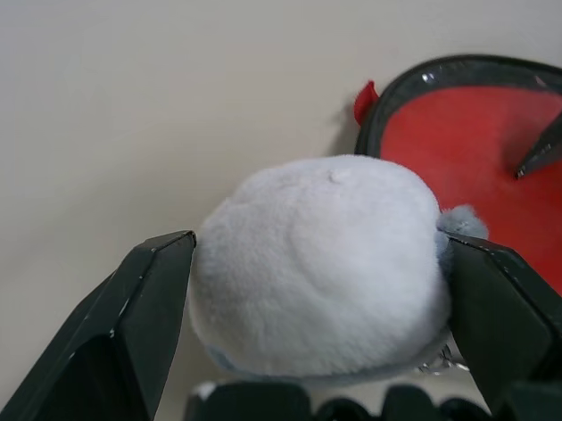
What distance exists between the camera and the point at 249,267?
0.086 meters

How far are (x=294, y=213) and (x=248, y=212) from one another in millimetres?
14

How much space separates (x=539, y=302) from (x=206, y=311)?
0.235ft

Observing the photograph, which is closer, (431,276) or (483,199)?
(431,276)

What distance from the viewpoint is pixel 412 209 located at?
0.298ft

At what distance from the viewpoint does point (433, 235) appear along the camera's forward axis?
8.9cm

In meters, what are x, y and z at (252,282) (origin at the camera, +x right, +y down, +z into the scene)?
(-0.007, 0.017, 0.084)

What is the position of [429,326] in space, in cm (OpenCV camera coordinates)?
(3.4, 2.7, 8.0)

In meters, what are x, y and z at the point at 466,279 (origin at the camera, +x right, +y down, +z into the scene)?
(0.042, 0.016, 0.079)

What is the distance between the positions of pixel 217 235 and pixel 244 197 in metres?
0.013

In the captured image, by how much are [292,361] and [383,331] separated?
21mm

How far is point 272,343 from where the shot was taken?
7.9 cm

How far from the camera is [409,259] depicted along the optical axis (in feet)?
0.272

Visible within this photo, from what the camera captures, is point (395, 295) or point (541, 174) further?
point (541, 174)

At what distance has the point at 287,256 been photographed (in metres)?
0.083

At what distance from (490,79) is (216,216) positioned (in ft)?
0.616

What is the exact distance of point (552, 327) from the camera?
5.9 centimetres

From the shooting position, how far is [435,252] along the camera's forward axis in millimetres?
86

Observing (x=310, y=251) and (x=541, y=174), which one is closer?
(x=310, y=251)

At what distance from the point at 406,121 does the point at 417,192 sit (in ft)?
0.321

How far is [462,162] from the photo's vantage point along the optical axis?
0.170 meters
